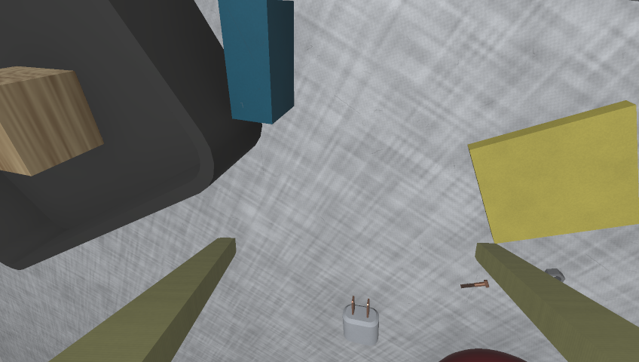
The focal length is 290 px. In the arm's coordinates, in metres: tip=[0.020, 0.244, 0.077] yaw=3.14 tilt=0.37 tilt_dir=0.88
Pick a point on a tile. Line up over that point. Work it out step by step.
Tile: at (561, 175)
Where the gripper would land: (378, 150)
Error right in the image ≈ 0.096 m
Error up in the image ≈ 0.001 m
Image right, in the arm's axes = (cos(yaw), sin(yaw)) = (cos(3.14), sin(3.14)) = (-1.000, 0.002)
Image up, in the arm's axes = (-sin(yaw), cos(yaw)) = (-0.002, -1.000)
Move = error right · image right + error up · image up = 0.096 · (-1.000, 0.002) + 0.001 · (-0.002, -1.000) = (-0.096, -0.001) m
Target = tip + move = (0.020, 0.244) + (-0.096, -0.001) = (-0.076, 0.243) m
Distance to move = √((-0.096)² + (-0.001)²) = 0.096 m
Lined up before the move (within 0.02 m)? 0.096 ≥ 0.02, so no
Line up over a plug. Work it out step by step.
Plug: at (361, 323)
Where the gripper would land: (378, 150)
Error right in the image ≈ 0.002 m
Error up in the image ≈ -0.151 m
Image right, in the arm's axes = (cos(yaw), sin(yaw)) = (cos(3.14), sin(3.14)) = (-1.000, 0.002)
Image up, in the arm's axes = (-sin(yaw), cos(yaw)) = (-0.002, -1.000)
Move = error right · image right + error up · image up = 0.002 · (-1.000, 0.002) + (-0.151) · (-0.002, -1.000) = (-0.002, 0.151) m
Target = tip + move = (0.020, 0.244) + (-0.002, 0.151) = (0.018, 0.395) m
Distance to move = √((-0.002)² + 0.151²) = 0.151 m
Lined up before the move (within 0.02 m)? 0.151 ≥ 0.02, so no
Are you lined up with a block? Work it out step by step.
Block: at (258, 57)
Where the gripper would land: (378, 150)
Error right in the image ≈ -0.058 m
Error up in the image ≈ 0.057 m
Image right, in the arm's axes = (cos(yaw), sin(yaw)) = (cos(3.14), sin(3.14)) = (-1.000, 0.002)
Image up, in the arm's axes = (-sin(yaw), cos(yaw)) = (-0.002, -1.000)
Move = error right · image right + error up · image up = -0.058 · (-1.000, 0.002) + 0.057 · (-0.002, -1.000) = (0.058, -0.057) m
Target = tip + move = (0.020, 0.244) + (0.058, -0.057) = (0.078, 0.187) m
Distance to move = √(0.058² + (-0.057)²) = 0.081 m
Lined up (within 0.02 m)? 0.081 ≥ 0.02, so no
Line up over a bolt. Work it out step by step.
Bolt: at (475, 284)
Where the gripper would land: (378, 150)
Error right in the image ≈ 0.079 m
Error up in the image ≈ -0.095 m
Image right, in the arm's axes = (cos(yaw), sin(yaw)) = (cos(3.14), sin(3.14)) = (-1.000, 0.002)
Image up, in the arm's axes = (-sin(yaw), cos(yaw)) = (-0.002, -1.000)
Move = error right · image right + error up · image up = 0.079 · (-1.000, 0.002) + (-0.095) · (-0.002, -1.000) = (-0.079, 0.095) m
Target = tip + move = (0.020, 0.244) + (-0.079, 0.095) = (-0.059, 0.339) m
Distance to move = √((-0.079)² + 0.095²) = 0.124 m
Lined up before the move (within 0.02 m)? 0.124 ≥ 0.02, so no
